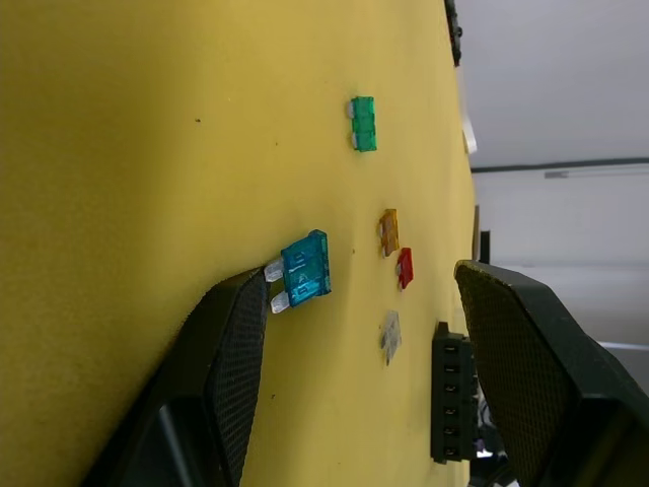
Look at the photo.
Input: Is there a blue fuse in view?
Output: Yes.
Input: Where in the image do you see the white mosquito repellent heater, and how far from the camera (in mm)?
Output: I can't see the white mosquito repellent heater here.
